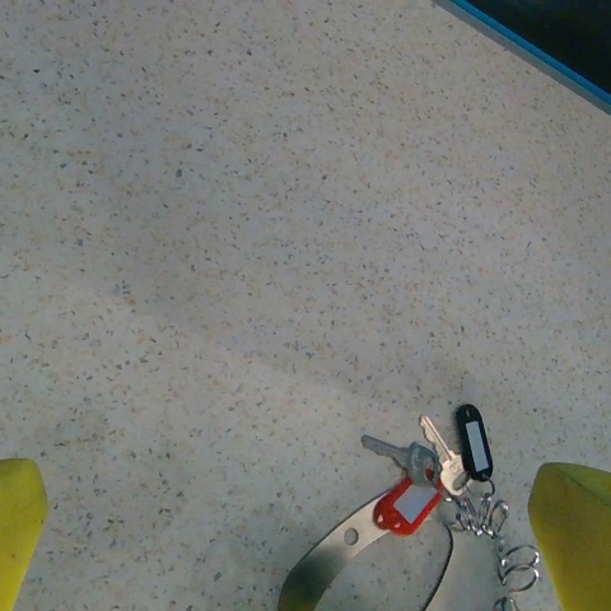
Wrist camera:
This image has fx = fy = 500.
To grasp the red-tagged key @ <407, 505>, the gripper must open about 1.3 inches.
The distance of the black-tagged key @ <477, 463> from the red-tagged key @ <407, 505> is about 2.2 inches.
